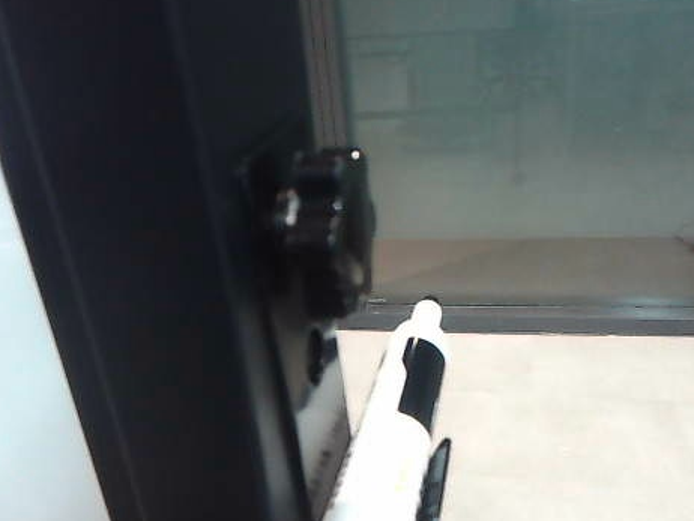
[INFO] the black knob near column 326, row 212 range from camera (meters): 0.085
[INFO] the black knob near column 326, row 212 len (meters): 0.023
